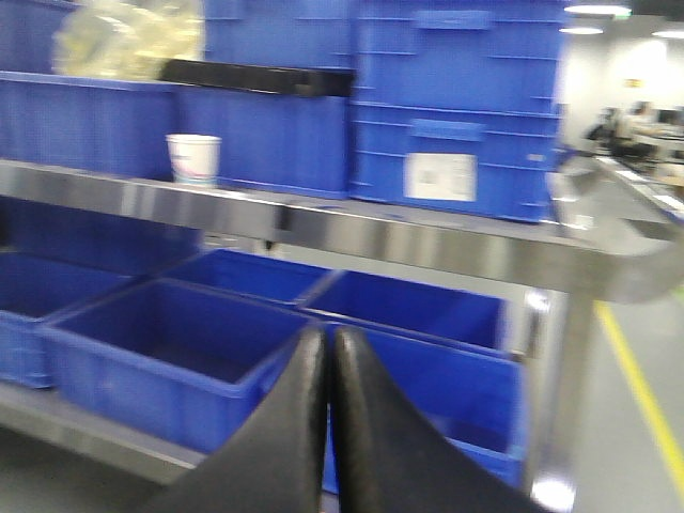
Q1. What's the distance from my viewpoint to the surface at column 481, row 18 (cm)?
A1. 77

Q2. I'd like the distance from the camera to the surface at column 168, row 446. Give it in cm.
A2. 96

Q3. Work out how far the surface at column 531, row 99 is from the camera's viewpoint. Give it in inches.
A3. 30

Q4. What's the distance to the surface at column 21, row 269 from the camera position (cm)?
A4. 139

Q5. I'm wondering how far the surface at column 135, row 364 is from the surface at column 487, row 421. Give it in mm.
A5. 683

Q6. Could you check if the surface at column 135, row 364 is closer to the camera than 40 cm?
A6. no

